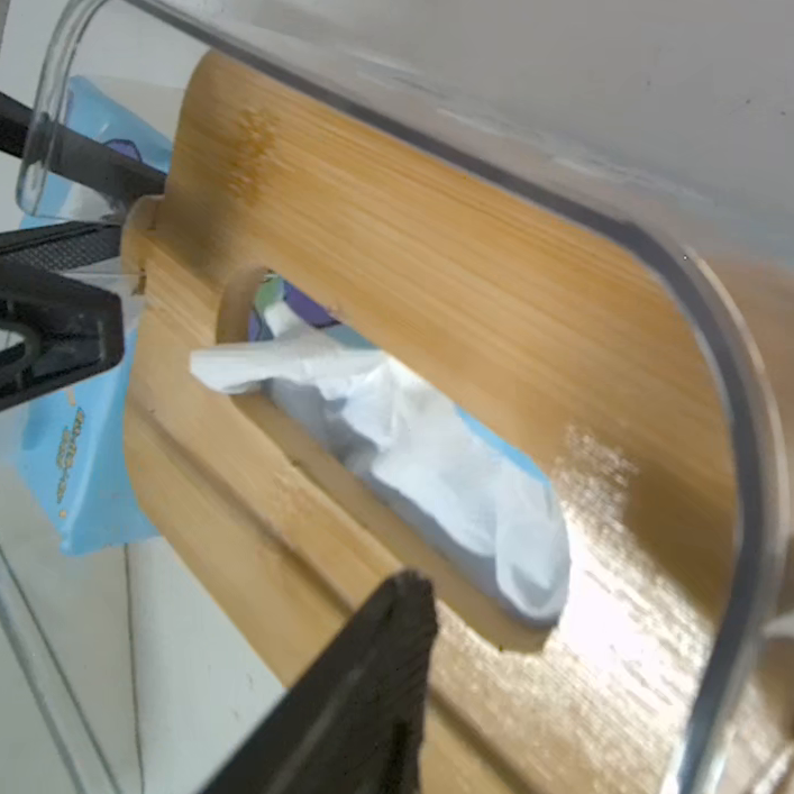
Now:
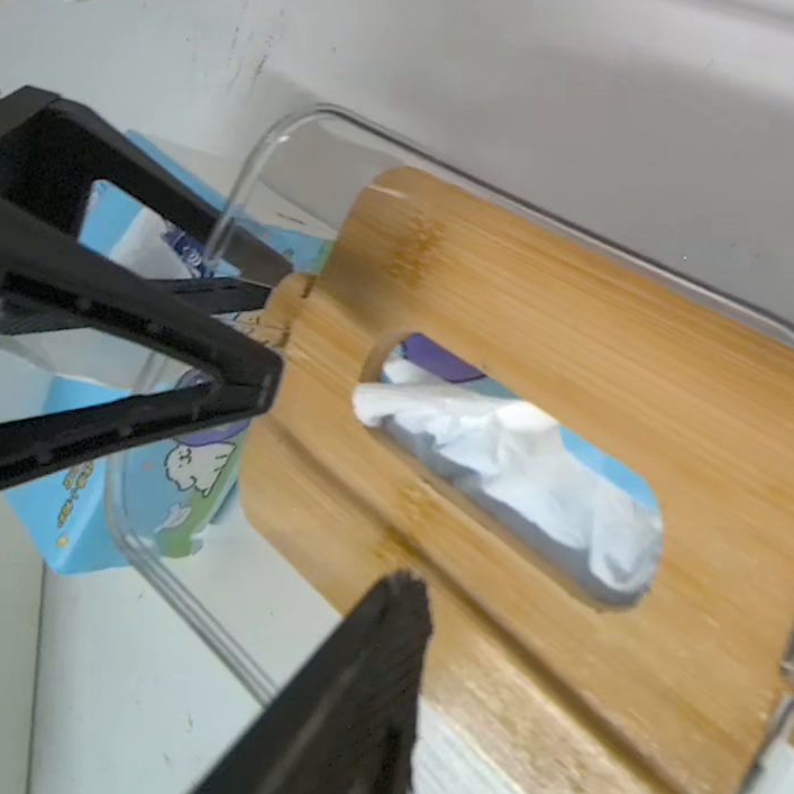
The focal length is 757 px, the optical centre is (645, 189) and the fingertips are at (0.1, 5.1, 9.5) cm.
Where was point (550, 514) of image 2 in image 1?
[448, 507]
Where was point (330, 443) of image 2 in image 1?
[191, 416]
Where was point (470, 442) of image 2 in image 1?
[366, 402]
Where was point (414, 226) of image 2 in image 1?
[246, 122]
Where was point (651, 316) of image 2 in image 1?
[524, 234]
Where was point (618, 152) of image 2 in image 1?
out of view
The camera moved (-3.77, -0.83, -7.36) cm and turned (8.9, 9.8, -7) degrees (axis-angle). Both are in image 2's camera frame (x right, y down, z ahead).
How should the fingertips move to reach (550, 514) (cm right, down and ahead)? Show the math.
In image 1: (448, 507)
Lens distortion: small
Corrected for the turn = (448, 507) rotated by (-8.9, -9.8, 7) degrees = (226, 645)
Shift in x = 226 - 550 = -324 px
Pixels from centre = 226 - 645 = -419 px
Depth = (focal length × move right - pixels from centre × move ahead) / shift = (757 × (-3.77) - (-419) × (-7.36)) / (-324) = (-2853.89 - 3083.84) / (-324) = -5937.73 / (-324) = 18.3 cm
Right of the camera ≈ -2.3 cm
Down from the camera ≈ 7.4 cm
Offset = (right, down, depth) - fingertips = (-2.3, 7.4, 18.3) - (0.1, 5.1, 9.5) = (-2.4, 2.3, 8.8) cm
Would closing now pinch that exact spot? no
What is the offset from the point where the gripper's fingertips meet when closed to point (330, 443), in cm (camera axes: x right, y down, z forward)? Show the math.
In image 1: (191, 416)
Lens distortion: small
Corrected for the turn = (191, 416) rotated by (-8.9, -9.8, 7) degrees = (-84, 515)
Shift in x = -84 - 330 = -414 px
Pixels from centre = -84 - 645 = -729 px
Depth = (focal length × move right - pixels from centre × move ahead) / shift = (757 × (-3.77) - (-729) × (-7.36)) / (-414) = (-2853.89 - 5365.44) / (-414) = -8219.33 / (-414) = 19.9 cm
Right of the camera ≈ -8.3 cm
Down from the camera ≈ 6.2 cm
Offset = (right, down, depth) - fingertips = (-8.3, 6.2, 19.9) - (0.1, 5.1, 9.5) = (-8.4, 1.1, 10.4) cm
Would closing now pinch that exact spot? no
